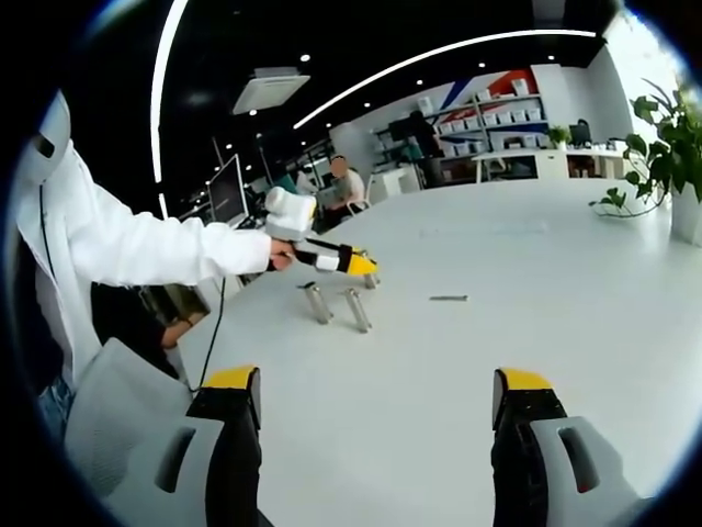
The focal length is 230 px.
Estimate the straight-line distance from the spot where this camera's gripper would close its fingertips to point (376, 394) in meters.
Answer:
0.100

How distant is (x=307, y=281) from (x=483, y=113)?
5496 mm

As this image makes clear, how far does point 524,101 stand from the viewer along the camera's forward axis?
3058 millimetres

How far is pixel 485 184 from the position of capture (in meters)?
0.867

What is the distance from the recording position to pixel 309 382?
24.2 centimetres

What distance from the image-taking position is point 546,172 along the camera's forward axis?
1919 mm

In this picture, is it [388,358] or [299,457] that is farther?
[388,358]

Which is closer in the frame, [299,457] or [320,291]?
[299,457]

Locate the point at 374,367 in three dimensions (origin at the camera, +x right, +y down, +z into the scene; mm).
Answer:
(10, 108, 238)

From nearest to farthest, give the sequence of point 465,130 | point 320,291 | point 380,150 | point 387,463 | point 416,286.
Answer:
point 387,463 < point 416,286 < point 320,291 < point 465,130 < point 380,150

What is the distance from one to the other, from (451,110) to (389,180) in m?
2.846

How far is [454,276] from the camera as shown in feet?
1.137

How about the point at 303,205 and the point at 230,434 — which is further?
the point at 303,205

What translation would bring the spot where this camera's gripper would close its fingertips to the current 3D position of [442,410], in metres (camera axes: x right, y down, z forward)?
(0.062, 0.060, 0.039)

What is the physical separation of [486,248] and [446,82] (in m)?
5.909

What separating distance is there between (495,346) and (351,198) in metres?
2.896

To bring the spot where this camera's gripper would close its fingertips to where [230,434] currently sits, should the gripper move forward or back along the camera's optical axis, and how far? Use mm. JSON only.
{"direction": "back", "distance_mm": 54}

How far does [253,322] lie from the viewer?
0.417 meters

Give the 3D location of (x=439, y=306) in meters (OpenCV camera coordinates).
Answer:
(0.098, 0.051, 0.295)

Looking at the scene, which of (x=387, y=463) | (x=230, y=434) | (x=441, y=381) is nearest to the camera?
(x=230, y=434)

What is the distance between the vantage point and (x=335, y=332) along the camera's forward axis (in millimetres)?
318

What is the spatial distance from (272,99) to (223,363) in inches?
150.77

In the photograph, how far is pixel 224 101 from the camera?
2316 millimetres

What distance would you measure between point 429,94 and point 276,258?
6.057 m

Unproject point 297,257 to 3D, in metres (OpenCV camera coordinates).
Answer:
(-0.102, -0.016, 0.339)

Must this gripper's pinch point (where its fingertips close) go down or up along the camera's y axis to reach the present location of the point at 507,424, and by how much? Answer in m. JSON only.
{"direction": "down", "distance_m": 0.020}

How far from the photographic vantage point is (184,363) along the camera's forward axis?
33.7cm
